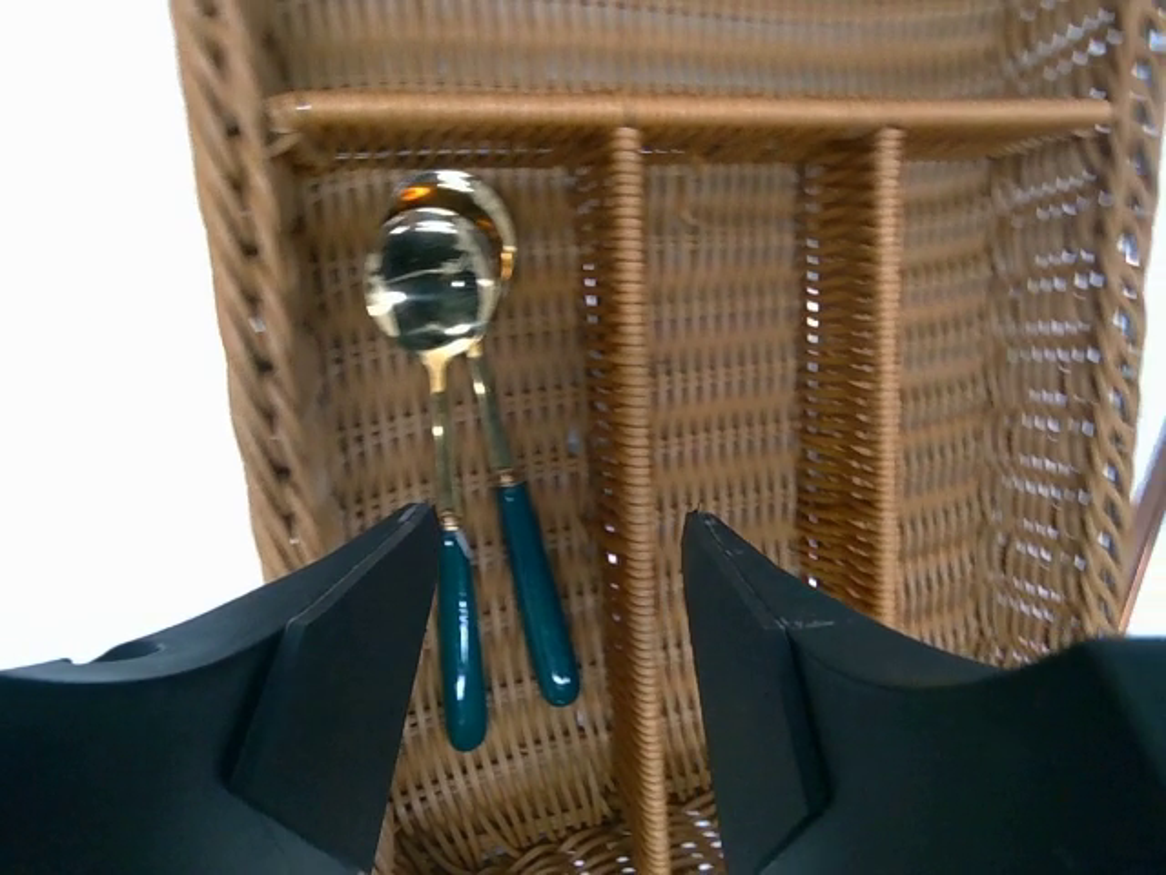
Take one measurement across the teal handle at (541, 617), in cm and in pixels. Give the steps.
True size ≈ 8.0 cm
Edges: (506, 486), (565, 704)
Size in pixels = √((565 - 506)² + (704 - 486)²) = 226 px
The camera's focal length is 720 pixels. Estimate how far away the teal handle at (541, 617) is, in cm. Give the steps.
Distance = focal length × true size / size in pixels = 720 × 8.0 / 226 = 25.5 cm
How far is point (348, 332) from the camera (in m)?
0.225
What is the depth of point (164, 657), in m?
0.070
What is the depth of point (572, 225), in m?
0.237
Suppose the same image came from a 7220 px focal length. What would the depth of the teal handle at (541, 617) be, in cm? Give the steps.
Distance = focal length × true size / size in pixels = 7220 × 8.0 / 226 = 255.6 cm
